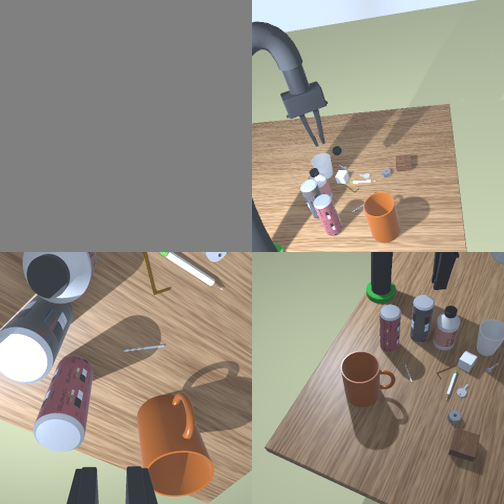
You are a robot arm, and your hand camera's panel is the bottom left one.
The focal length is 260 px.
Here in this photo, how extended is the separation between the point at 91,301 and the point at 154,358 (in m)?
0.117

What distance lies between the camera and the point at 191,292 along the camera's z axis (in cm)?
32.2

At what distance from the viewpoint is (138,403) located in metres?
0.409

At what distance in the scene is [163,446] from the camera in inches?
12.45

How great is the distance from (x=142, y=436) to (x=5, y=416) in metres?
0.226

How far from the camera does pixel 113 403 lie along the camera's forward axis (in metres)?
0.406

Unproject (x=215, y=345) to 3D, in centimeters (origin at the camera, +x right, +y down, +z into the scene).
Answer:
(12.4, -4.5, 36.1)

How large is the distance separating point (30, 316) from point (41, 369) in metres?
0.050

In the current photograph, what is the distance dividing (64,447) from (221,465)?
34.2 centimetres

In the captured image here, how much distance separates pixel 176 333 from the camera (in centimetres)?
34.9

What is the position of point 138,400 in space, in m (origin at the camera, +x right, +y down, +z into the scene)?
(0.018, 0.035, 0.405)

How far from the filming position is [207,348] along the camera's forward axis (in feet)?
1.192

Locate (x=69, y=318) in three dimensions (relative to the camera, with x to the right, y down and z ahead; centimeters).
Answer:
(-6.6, -6.9, 29.9)

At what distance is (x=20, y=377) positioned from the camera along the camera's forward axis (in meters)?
0.221

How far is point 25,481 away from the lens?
4.722ft

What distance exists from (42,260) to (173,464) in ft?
1.075

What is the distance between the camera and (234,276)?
0.314 metres
